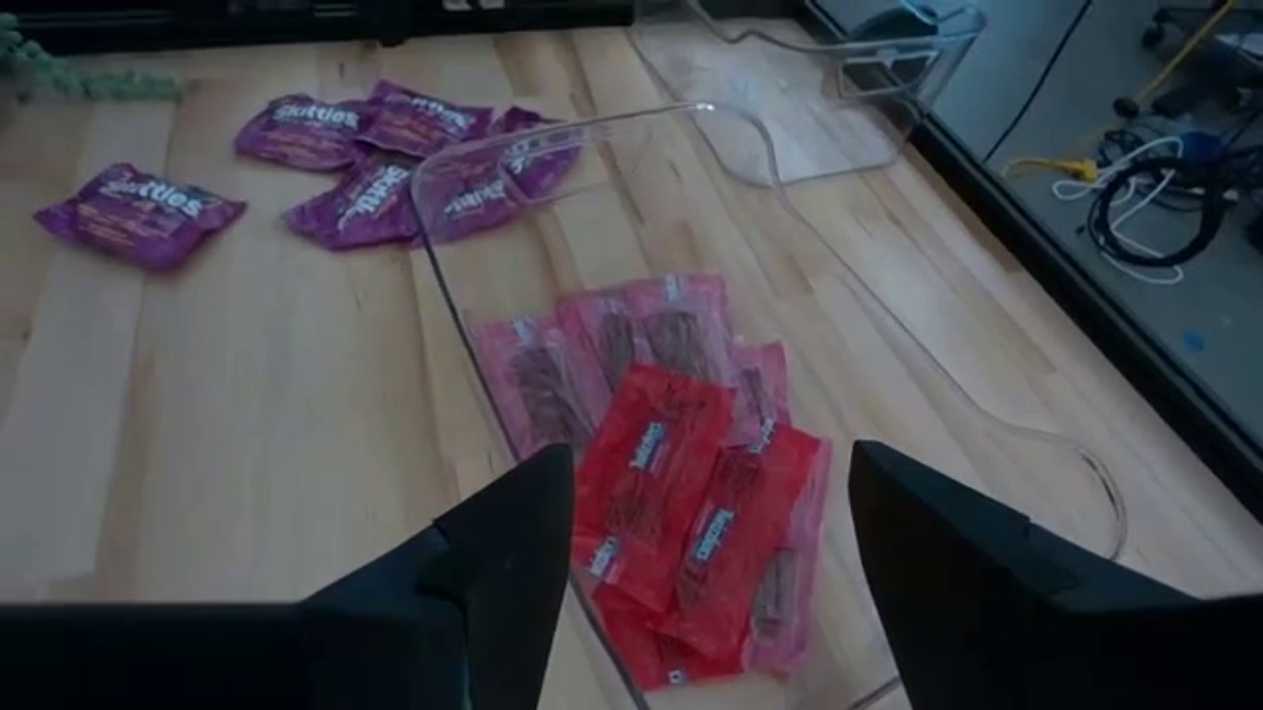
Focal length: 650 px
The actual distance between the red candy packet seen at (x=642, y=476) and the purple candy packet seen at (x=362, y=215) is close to 0.238 metres.
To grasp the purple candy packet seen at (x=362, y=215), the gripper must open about 0.073 metres.
